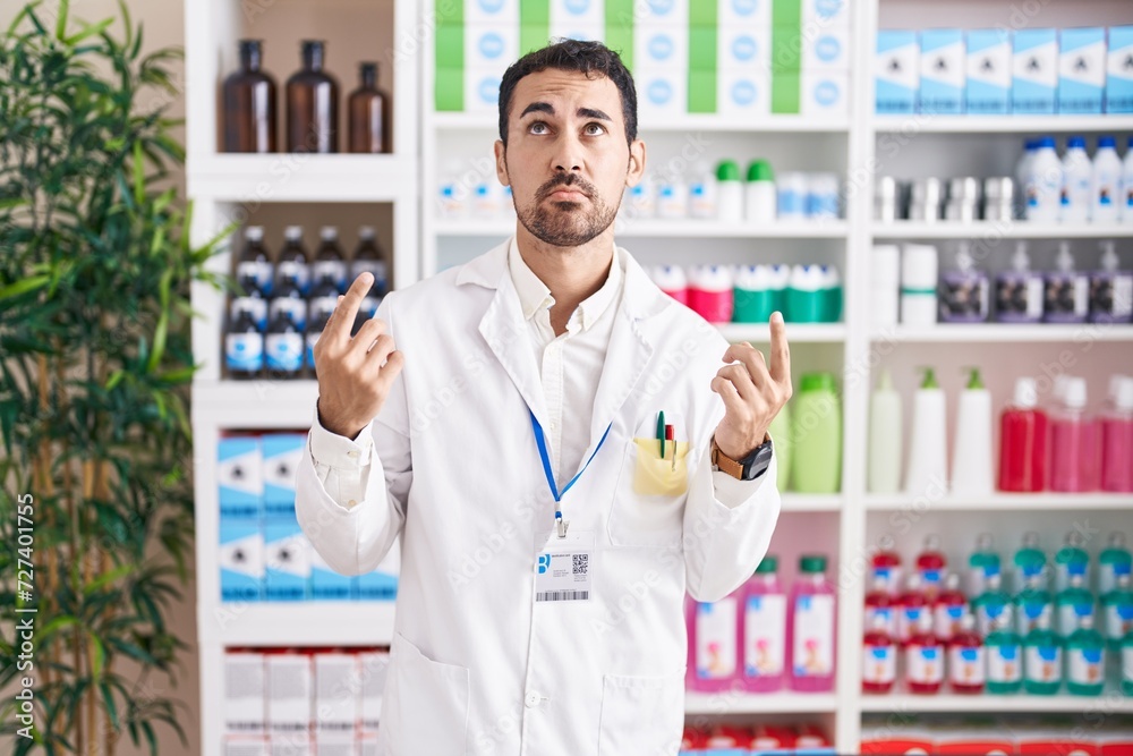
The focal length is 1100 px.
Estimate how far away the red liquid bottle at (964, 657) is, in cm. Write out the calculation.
Edge pixels: (967, 609), (966, 694)
Real span: about 22.8 cm
Apparent span = sqrt((967 - 966)^2 + (694 - 609)^2) = 85 px
Depth = focal length * real span / apparent span = 1100 * 22.8 / 85 = 295.1 cm
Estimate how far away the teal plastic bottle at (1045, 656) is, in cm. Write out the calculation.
Edge pixels: (1037, 618), (1037, 694)
Real span: about 20.5 cm
Apparent span = 694 - 618 = 76 px
Depth = focal length * real span / apparent span = 1100 * 20.5 / 76 = 296.7 cm
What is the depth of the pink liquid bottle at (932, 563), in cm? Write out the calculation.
Edge pixels: (936, 536), (923, 592)
Real span: about 16.1 cm
Apparent span = sqrt((936 - 923)^2 + (592 - 536)^2) = 57 px
Depth = focal length * real span / apparent span = 1100 * 16.1 / 57 = 310.7 cm
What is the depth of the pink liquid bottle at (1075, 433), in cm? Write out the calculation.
Edge pixels: (1075, 376), (1074, 492)
Real span: about 31.4 cm
Apparent span = sqrt((1075 - 1074)^2 + (492 - 376)^2) = 116 px
Depth = focal length * real span / apparent span = 1100 * 31.4 / 116 = 297.8 cm
